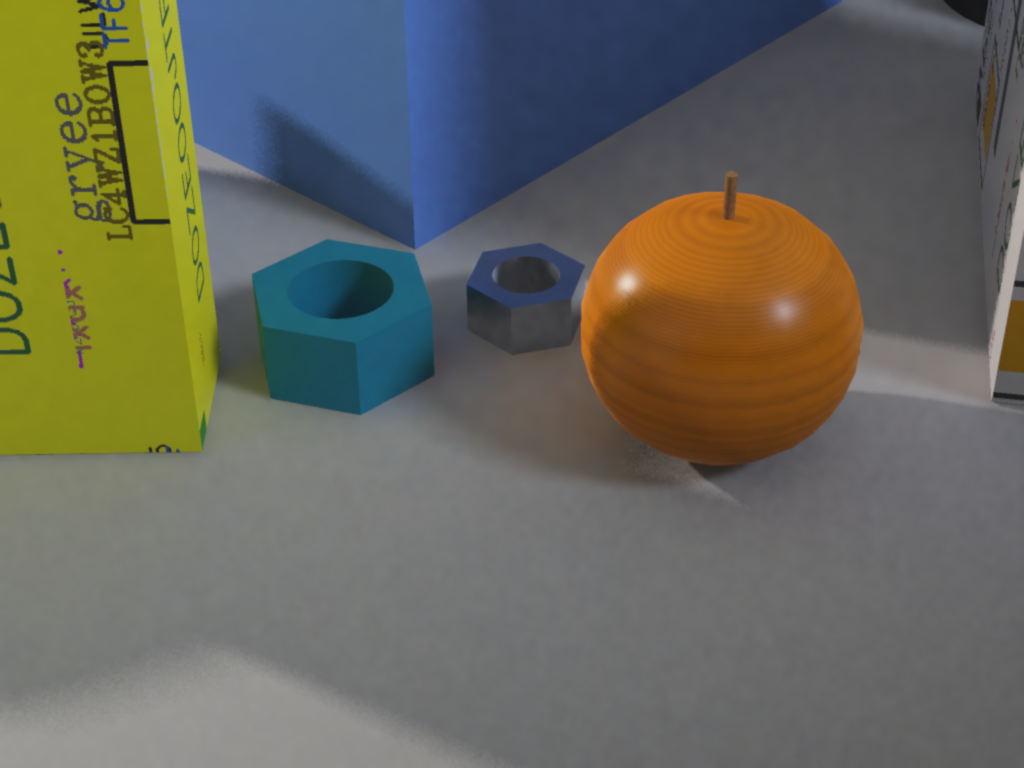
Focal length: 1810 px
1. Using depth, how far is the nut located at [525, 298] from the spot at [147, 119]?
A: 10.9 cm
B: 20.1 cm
A
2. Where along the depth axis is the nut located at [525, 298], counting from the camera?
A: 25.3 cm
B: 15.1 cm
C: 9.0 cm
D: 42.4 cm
D
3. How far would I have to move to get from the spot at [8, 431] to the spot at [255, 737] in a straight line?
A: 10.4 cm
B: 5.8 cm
A
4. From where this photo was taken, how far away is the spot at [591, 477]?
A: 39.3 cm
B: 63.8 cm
A
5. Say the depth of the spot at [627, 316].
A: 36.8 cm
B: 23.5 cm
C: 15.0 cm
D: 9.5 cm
A
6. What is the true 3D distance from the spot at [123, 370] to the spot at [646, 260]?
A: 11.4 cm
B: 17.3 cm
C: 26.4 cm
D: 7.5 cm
A
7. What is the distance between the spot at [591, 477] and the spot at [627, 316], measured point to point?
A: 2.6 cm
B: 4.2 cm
B
